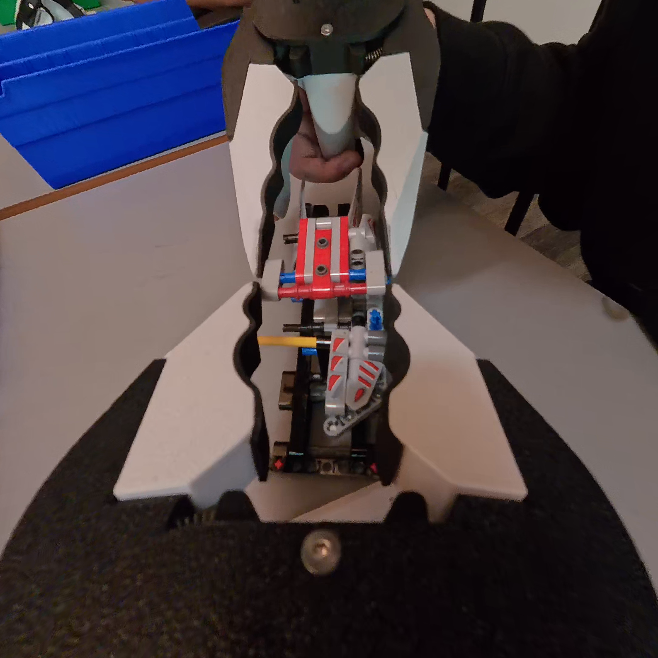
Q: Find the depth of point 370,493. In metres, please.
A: 0.177 metres
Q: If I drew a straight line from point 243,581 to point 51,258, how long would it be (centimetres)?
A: 36.9 centimetres
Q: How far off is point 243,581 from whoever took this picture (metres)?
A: 0.048 metres
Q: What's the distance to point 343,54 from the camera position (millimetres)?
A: 159 millimetres
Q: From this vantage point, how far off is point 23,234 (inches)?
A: 12.9 inches
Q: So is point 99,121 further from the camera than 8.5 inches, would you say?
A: yes
